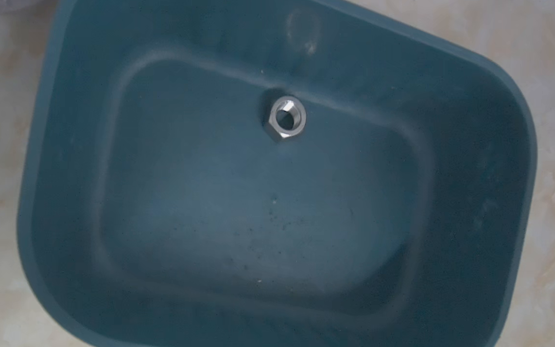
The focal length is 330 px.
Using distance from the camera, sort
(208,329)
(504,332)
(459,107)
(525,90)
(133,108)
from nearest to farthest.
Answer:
1. (208,329)
2. (133,108)
3. (459,107)
4. (504,332)
5. (525,90)

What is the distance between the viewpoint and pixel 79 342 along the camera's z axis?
16.3cm

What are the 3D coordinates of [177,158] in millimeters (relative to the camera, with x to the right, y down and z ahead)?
(-60, -8, 191)

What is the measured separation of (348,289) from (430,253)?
0.055 m

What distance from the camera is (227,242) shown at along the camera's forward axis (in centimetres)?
19.7

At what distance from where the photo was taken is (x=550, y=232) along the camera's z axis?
29.3cm

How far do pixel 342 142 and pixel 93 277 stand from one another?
0.174 metres

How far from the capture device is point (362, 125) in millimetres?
234

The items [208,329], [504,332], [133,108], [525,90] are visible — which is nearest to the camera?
[208,329]

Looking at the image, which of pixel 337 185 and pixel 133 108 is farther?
pixel 337 185

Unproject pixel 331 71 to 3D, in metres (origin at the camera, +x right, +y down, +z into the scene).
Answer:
(0.029, -0.052, 0.203)

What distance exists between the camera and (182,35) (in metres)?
0.184

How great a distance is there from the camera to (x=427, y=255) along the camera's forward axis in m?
0.225

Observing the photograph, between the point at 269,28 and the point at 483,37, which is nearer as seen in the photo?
the point at 269,28

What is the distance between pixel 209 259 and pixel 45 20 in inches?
6.15

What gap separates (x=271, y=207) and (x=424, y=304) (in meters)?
0.110

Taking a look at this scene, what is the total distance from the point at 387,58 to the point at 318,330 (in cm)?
15.2

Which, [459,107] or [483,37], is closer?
[459,107]

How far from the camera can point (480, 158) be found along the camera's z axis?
8.25 inches

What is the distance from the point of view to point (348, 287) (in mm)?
222

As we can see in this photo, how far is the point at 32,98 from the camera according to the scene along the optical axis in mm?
169

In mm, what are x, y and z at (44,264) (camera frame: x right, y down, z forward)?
(-96, 35, 118)

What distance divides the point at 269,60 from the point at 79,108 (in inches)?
4.22
